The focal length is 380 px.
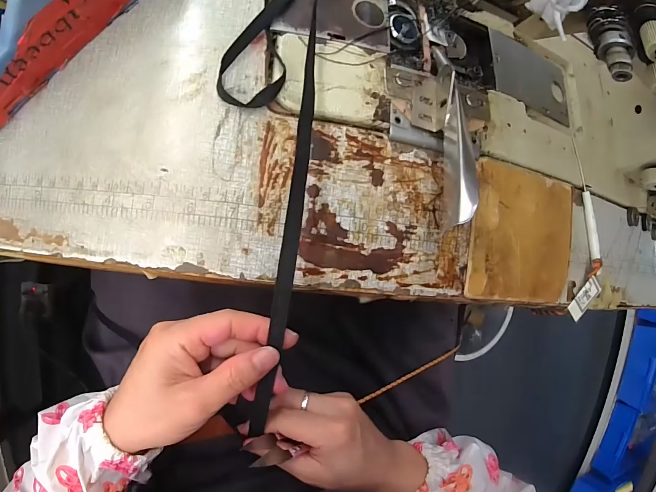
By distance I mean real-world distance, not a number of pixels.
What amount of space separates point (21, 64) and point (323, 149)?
19.5 centimetres

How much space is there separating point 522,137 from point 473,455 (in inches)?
10.13

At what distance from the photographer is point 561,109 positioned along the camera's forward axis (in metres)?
0.298

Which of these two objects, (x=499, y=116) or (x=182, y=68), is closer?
(x=182, y=68)

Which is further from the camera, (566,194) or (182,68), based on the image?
(566,194)

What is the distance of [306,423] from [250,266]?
10.4 centimetres

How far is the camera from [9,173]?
0.565 ft

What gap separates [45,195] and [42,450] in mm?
172

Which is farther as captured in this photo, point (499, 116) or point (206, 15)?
point (499, 116)

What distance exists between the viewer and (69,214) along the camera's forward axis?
7.38 inches

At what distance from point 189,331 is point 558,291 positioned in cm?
30.2

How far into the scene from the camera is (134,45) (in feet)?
0.635

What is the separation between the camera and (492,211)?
26.2cm

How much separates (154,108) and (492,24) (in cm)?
28.8

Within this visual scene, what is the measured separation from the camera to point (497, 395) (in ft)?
4.988

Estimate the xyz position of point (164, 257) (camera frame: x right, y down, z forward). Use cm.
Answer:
(-9.5, 0.7, 20.5)

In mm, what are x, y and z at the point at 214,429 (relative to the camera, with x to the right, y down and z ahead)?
(-91, 157, 284)

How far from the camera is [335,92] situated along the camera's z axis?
0.229 meters

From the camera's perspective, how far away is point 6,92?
14.9 cm

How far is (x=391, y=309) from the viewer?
439 mm

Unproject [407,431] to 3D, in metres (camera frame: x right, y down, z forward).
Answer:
(0.094, 0.199, 0.370)
